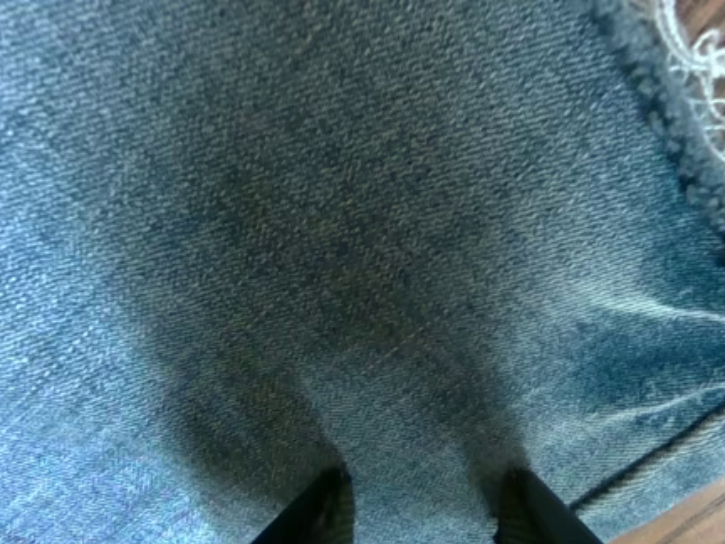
Question: you need to point at the denim - up or down in your camera picture?
Answer: up

Question: Camera-to-denim range in cm?
Answer: 7.1

Question: Which way is the denim, left or right of the gripper jaws?
Answer: left

